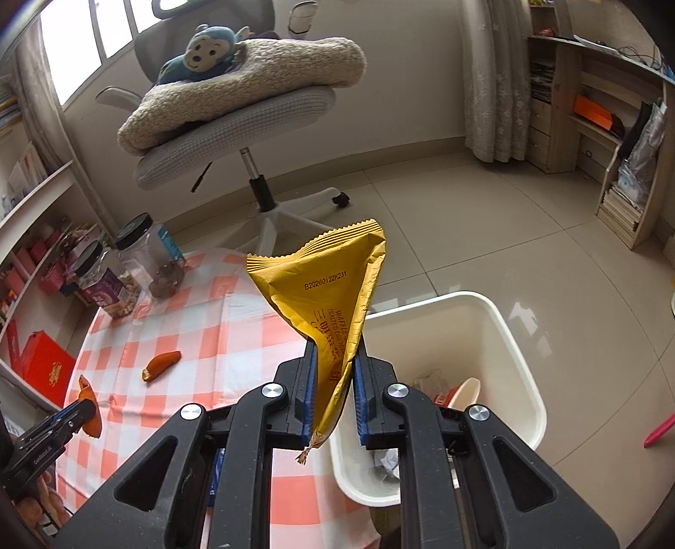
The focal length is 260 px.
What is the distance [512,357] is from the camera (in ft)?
0.787

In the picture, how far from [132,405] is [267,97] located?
59.7 cm

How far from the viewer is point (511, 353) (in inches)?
9.58

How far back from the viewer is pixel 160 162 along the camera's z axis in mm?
386

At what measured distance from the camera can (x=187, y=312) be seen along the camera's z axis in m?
0.408

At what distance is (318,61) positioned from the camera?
0.382 metres

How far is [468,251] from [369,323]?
54.6cm

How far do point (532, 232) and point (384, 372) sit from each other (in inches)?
35.97

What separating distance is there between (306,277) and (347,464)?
0.717 feet

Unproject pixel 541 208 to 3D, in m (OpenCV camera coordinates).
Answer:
(0.798, -0.260, 0.779)

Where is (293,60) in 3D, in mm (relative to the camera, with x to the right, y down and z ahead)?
(-81, -398, 368)

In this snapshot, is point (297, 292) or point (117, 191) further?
point (117, 191)

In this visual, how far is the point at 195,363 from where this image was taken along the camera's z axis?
13.05 inches

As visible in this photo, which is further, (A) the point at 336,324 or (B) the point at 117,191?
(B) the point at 117,191

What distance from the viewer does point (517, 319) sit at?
0.533 m

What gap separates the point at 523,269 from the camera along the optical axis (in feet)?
2.059

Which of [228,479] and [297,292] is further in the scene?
[297,292]

